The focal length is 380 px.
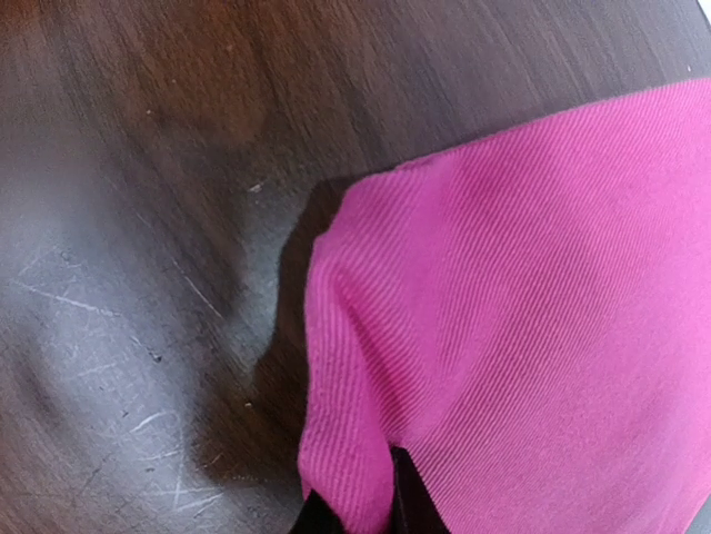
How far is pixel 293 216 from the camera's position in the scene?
10.1 centimetres

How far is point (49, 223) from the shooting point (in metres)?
0.08

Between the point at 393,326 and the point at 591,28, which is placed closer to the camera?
the point at 393,326

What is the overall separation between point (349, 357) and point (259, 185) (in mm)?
51

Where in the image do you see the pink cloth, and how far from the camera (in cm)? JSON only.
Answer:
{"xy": [522, 289], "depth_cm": 11.3}

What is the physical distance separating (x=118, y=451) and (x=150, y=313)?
0.05 metres

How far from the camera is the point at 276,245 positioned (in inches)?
3.93

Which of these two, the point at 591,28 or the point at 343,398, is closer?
the point at 343,398

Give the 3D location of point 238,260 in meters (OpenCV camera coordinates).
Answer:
(-0.033, -0.001, 0.097)

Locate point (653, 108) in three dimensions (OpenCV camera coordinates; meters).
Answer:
(0.153, -0.082, 0.144)

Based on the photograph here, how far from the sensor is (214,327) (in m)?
0.10

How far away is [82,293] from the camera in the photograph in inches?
3.31

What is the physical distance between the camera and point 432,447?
10.3 cm

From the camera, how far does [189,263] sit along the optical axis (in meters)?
0.09

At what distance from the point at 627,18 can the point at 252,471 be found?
285mm

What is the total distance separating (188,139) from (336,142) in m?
0.04

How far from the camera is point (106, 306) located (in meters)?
0.09

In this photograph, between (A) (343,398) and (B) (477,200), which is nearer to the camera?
(A) (343,398)
